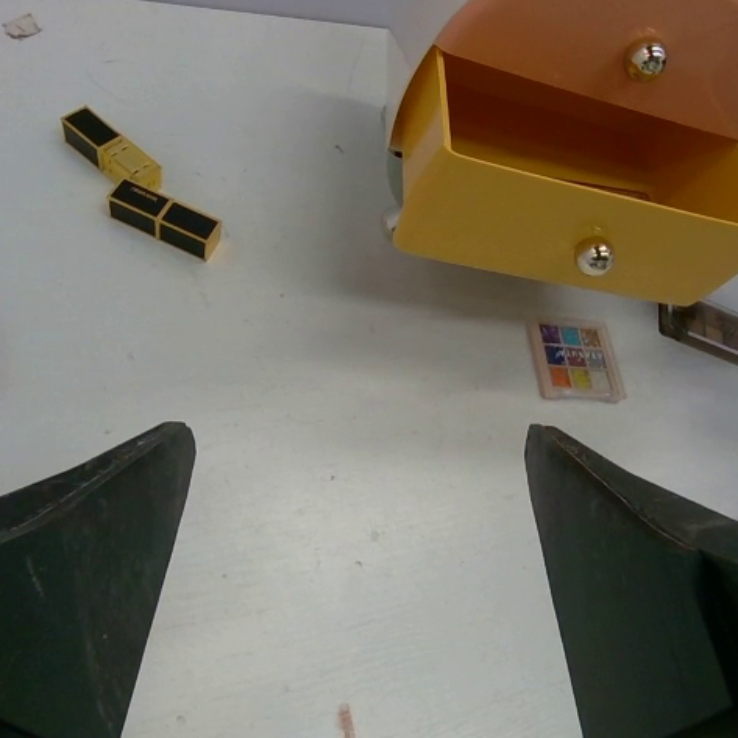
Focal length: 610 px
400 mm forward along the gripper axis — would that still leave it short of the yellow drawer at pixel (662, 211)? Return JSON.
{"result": false}
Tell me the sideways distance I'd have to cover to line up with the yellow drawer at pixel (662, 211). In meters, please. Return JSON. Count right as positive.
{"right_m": 0.162}
